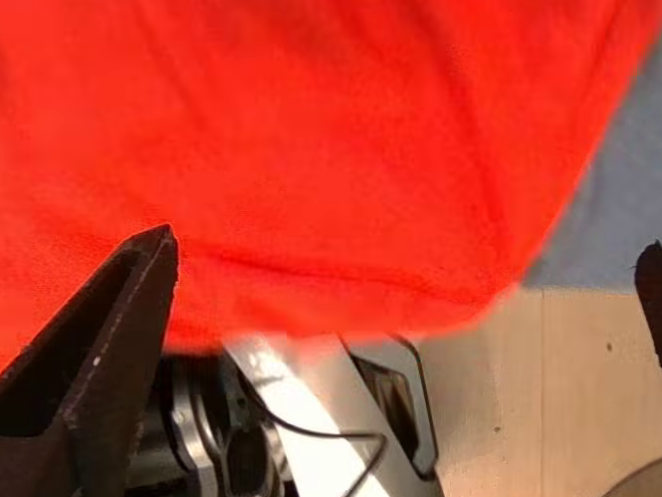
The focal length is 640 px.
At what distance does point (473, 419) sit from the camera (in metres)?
0.950

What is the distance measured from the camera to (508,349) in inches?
35.36

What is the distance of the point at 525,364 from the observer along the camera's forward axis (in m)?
0.912

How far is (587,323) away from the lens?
886 millimetres

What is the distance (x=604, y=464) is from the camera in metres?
1.001

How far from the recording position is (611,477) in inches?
39.91

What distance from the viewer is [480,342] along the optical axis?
2.935 ft

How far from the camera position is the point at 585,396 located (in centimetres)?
94.2
